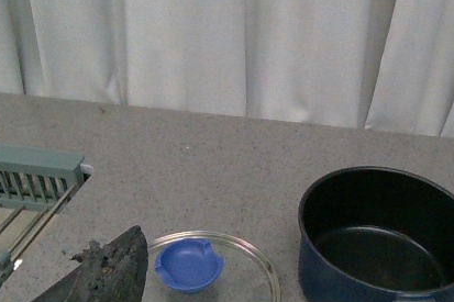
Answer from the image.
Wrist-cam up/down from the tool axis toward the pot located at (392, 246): down
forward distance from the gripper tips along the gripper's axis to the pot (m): 0.295
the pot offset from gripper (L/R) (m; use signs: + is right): 0.108
